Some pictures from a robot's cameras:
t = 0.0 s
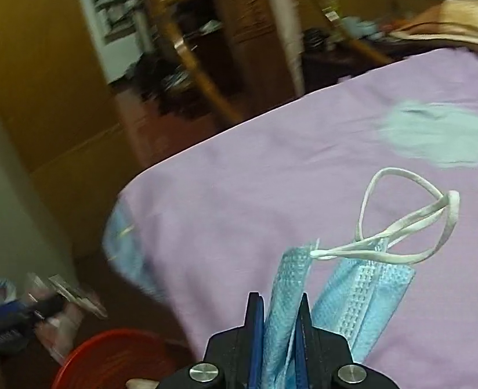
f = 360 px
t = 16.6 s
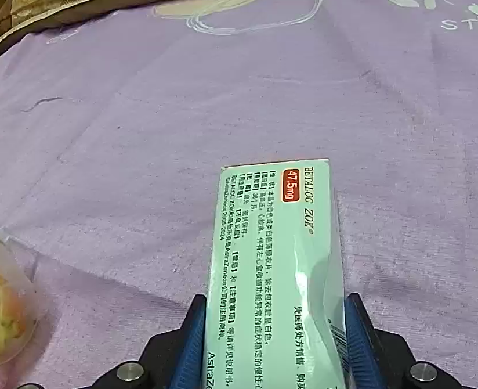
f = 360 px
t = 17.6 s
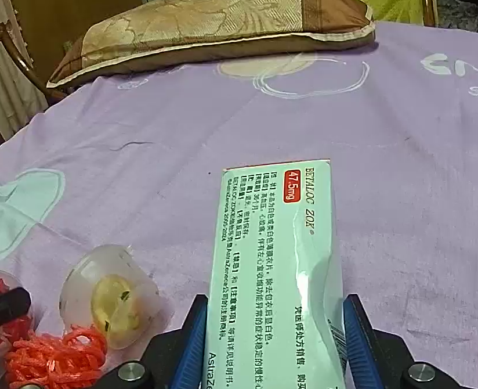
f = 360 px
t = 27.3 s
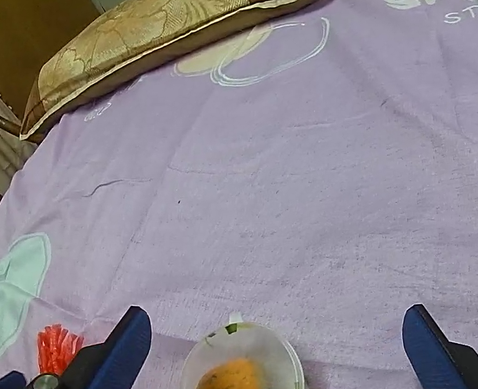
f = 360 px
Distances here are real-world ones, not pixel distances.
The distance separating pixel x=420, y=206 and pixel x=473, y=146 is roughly 54 millimeters.
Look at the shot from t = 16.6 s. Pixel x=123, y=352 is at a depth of 121 millimeters.
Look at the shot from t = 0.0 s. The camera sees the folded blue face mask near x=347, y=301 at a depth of 119 millimeters.
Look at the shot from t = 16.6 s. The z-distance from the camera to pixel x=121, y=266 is 146 millimeters.
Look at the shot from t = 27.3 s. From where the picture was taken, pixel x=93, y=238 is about 286 millimeters away.
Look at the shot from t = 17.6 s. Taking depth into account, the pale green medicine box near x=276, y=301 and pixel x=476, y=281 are 131 millimeters apart.
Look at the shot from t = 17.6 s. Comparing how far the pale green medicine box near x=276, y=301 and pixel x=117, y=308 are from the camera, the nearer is the pale green medicine box near x=276, y=301.
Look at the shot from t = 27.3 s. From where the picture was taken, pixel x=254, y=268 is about 192 millimeters away.
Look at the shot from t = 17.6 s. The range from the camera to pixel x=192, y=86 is 461 millimeters.
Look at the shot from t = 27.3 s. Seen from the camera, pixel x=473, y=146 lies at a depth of 174 millimeters.
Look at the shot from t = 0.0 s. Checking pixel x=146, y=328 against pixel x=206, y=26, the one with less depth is pixel x=146, y=328.
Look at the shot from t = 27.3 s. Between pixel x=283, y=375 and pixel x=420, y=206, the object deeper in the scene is pixel x=420, y=206.
